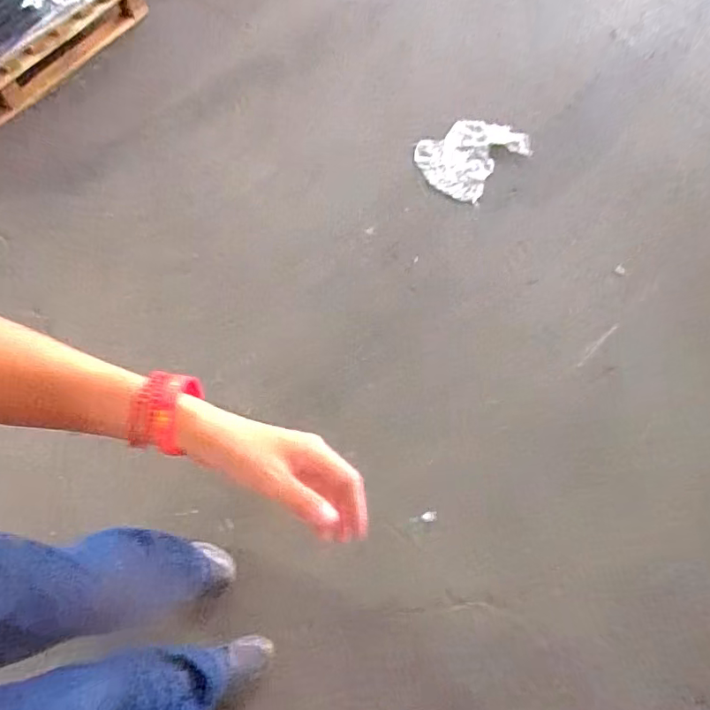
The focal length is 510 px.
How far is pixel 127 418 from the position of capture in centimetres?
33.3

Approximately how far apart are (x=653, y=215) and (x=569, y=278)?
419 millimetres

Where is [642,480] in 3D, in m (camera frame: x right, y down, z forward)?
(0.701, 0.307, 1.235)

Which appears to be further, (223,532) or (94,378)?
(223,532)

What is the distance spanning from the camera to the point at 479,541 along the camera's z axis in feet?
3.712

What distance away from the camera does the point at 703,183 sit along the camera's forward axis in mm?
1637

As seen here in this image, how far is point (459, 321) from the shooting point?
4.551ft

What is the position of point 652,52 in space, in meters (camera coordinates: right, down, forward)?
(1.059, -1.078, 1.805)

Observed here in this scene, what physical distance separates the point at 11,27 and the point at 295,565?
5.879ft

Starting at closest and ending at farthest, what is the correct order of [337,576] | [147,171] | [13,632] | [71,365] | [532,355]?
[71,365]
[13,632]
[337,576]
[532,355]
[147,171]

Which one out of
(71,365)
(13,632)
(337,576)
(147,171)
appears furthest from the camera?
(147,171)

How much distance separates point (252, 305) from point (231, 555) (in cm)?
66.9

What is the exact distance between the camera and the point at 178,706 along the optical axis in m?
0.855

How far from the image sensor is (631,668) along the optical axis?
1057 millimetres

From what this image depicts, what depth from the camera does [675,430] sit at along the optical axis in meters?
1.282

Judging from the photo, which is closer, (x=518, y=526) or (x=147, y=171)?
(x=518, y=526)

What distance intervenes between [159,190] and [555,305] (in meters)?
1.214

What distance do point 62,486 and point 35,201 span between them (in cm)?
90.0

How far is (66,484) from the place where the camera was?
1.189 meters

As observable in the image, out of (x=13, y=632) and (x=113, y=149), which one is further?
(x=113, y=149)

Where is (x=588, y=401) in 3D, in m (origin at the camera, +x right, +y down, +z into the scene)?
(0.599, 0.119, 1.299)

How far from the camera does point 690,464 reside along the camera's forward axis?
49.14 inches

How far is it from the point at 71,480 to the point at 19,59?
135.3 cm
